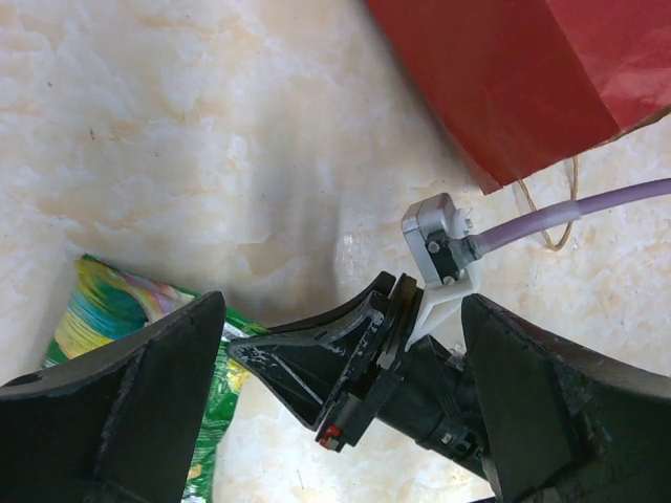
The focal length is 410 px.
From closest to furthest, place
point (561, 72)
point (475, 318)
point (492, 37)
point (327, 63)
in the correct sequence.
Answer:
point (475, 318) → point (561, 72) → point (492, 37) → point (327, 63)

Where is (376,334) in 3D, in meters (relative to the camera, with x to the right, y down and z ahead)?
(0.019, 0.044, 0.218)

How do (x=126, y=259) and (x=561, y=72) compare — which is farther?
(x=126, y=259)

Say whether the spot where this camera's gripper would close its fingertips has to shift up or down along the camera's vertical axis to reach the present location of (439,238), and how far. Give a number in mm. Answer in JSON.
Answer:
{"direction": "up", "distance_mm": 26}

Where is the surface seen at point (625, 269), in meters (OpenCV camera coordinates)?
(0.323, 0.020, 0.459)

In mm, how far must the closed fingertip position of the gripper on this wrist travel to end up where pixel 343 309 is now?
110

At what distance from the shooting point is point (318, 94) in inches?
11.98

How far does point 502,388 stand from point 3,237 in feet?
0.92

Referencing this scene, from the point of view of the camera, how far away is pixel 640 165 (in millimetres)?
450

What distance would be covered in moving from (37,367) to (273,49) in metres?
0.26

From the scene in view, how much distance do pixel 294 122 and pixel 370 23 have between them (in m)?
0.10

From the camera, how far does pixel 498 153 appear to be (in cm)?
25.7

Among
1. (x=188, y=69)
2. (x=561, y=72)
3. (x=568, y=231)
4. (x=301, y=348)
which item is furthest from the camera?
(x=568, y=231)

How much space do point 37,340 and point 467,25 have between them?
316 millimetres

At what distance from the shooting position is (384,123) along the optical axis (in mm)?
327

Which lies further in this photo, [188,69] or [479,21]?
[188,69]

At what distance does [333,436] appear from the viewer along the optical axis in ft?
0.78

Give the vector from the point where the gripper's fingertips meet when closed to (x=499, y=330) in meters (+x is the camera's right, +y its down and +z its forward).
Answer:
(0.043, 0.003, -0.036)

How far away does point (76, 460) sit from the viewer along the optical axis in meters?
0.07

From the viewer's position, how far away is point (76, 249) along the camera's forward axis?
25.6 cm

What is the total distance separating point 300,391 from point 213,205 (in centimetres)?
13.8

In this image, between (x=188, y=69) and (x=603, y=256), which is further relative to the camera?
(x=603, y=256)

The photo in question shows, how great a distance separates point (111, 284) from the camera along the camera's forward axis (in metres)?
0.25

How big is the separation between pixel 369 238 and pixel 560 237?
21.7 cm

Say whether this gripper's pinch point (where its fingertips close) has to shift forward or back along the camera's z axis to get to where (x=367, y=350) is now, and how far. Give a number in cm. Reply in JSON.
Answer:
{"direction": "forward", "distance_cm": 7.3}

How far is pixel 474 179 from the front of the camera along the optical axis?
14.41 inches

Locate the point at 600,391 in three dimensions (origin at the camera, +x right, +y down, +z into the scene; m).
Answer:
(0.044, 0.024, 0.069)
